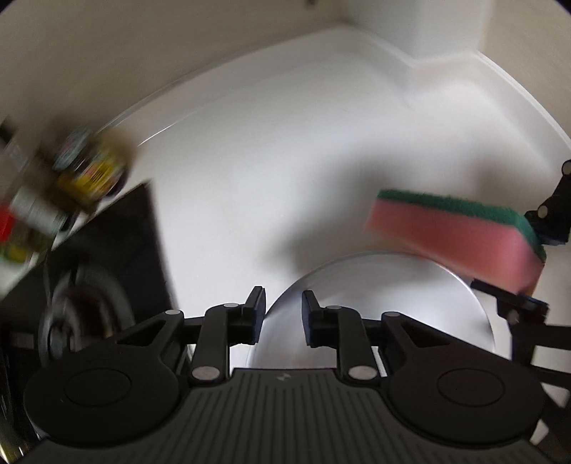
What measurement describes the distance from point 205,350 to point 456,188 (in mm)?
276

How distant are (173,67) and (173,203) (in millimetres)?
198

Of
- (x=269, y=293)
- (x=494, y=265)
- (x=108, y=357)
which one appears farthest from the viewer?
(x=269, y=293)

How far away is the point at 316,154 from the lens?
283mm

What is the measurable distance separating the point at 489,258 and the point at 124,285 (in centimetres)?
32.3

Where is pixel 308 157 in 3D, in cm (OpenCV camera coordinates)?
(2.5, -8.2, 28.3)

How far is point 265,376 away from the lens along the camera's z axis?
0.202ft

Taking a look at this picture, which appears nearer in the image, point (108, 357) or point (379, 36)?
point (108, 357)

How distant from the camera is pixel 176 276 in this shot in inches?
10.10

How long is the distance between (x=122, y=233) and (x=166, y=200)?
0.242ft

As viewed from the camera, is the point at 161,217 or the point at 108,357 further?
the point at 161,217

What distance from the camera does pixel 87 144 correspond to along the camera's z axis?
0.26 metres

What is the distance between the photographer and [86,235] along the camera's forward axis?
0.30 meters

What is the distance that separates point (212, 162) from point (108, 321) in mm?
221

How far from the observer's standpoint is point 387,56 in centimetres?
27.4

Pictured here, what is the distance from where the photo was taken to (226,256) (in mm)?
255

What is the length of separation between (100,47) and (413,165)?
16.21 inches

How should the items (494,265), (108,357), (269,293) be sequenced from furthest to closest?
(269,293) → (494,265) → (108,357)

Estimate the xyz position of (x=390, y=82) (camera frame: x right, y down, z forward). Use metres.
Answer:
(0.142, -0.205, 0.303)

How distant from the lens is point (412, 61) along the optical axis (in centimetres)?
25.3

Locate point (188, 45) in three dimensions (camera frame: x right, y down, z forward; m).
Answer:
(-0.133, -0.252, 0.277)

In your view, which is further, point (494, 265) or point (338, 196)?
point (338, 196)

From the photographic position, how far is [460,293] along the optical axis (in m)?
0.15
